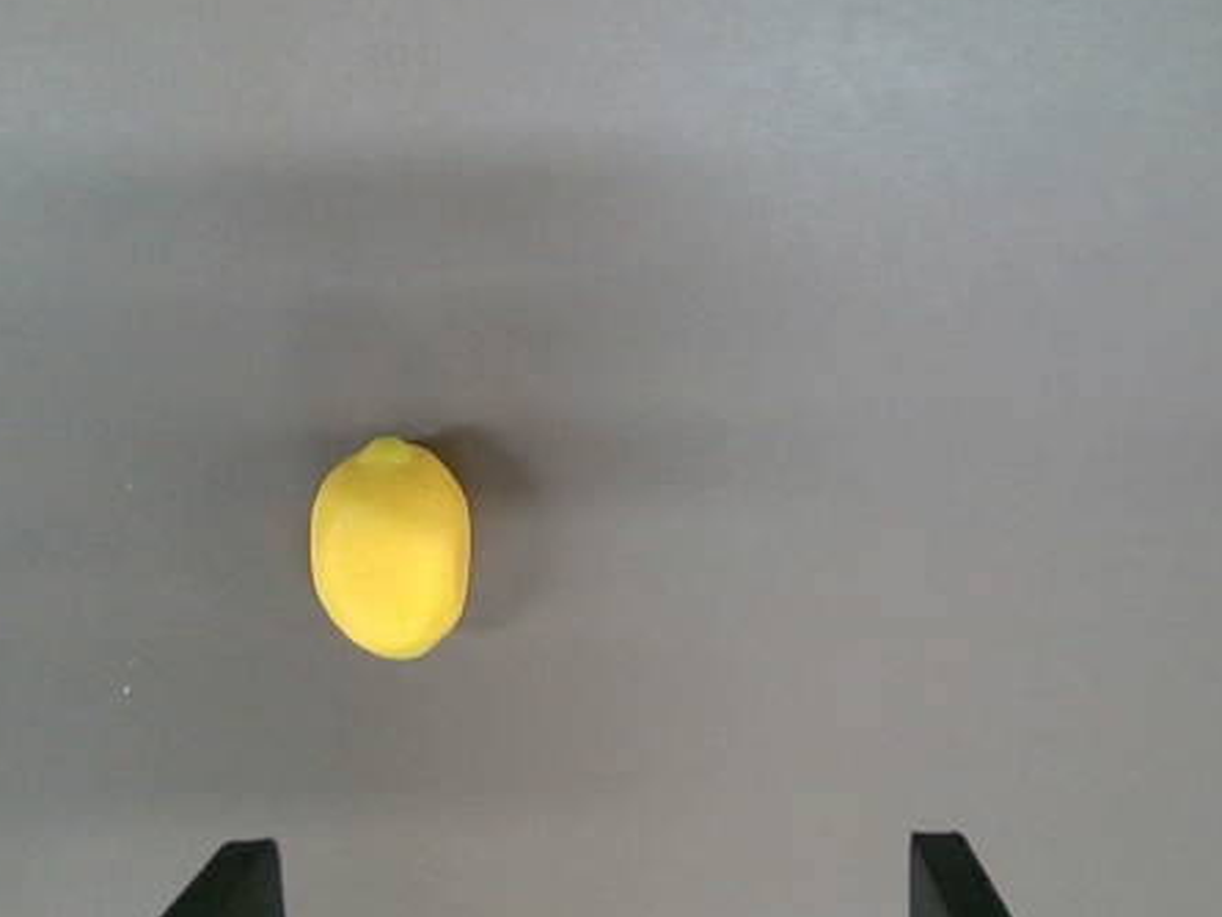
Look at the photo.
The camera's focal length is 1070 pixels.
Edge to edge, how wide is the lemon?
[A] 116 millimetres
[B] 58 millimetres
B

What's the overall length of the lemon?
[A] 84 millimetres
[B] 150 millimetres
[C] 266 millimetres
A

